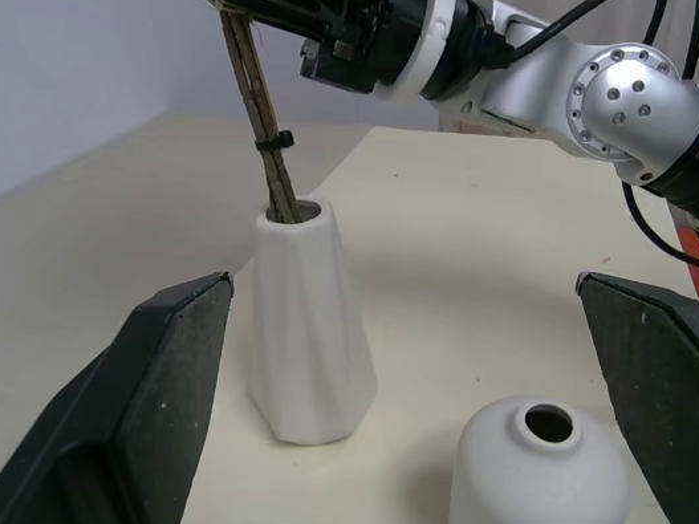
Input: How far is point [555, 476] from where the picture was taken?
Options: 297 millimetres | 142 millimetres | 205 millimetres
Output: 205 millimetres
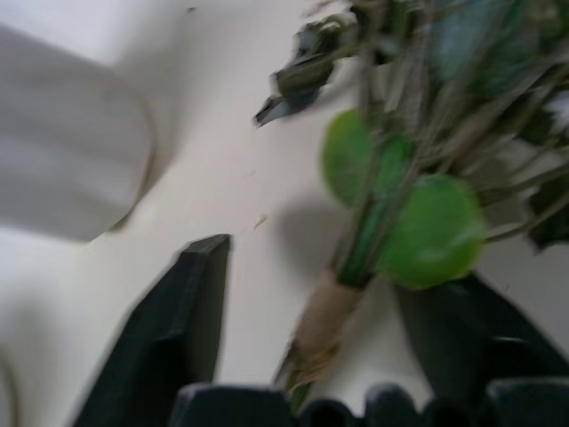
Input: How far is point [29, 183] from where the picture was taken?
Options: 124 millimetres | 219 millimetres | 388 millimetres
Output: 124 millimetres
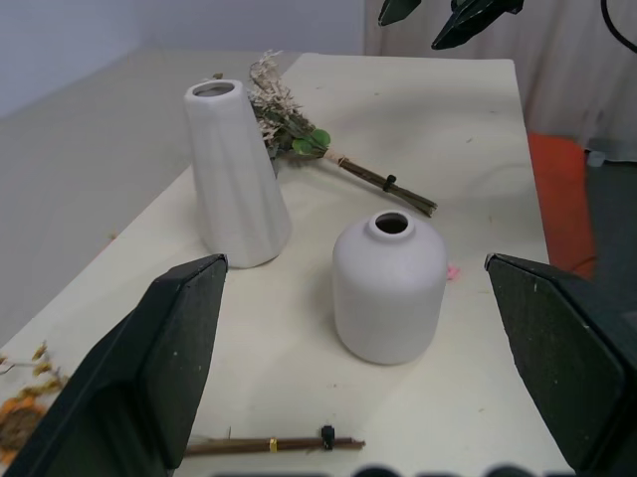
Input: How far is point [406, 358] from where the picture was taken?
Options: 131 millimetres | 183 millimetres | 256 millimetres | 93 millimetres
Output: 256 millimetres
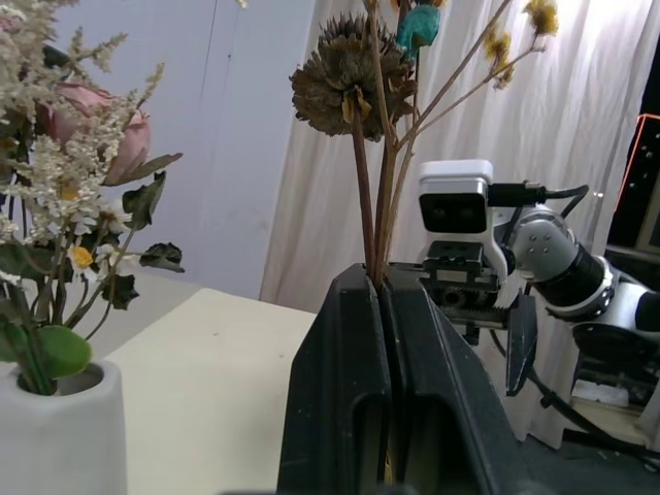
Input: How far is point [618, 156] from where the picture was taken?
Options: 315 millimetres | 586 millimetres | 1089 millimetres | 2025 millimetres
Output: 1089 millimetres
